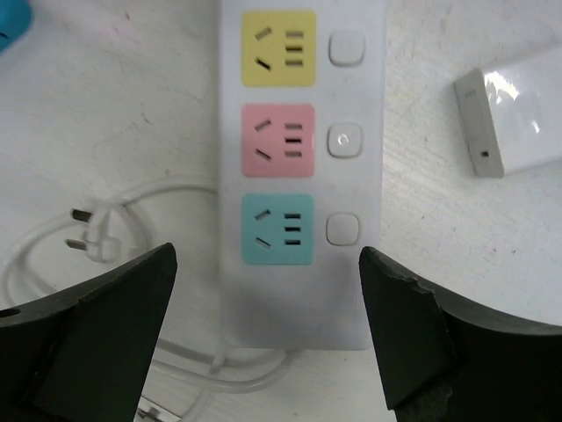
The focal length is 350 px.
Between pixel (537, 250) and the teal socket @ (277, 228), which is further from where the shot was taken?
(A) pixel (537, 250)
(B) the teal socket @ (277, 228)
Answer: (A) pixel (537, 250)
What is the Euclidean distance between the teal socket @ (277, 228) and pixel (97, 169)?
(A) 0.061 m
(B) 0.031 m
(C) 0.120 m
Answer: (C) 0.120 m
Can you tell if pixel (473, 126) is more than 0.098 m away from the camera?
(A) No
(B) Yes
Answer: (B) Yes
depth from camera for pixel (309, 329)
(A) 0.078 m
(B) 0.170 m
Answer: (B) 0.170 m
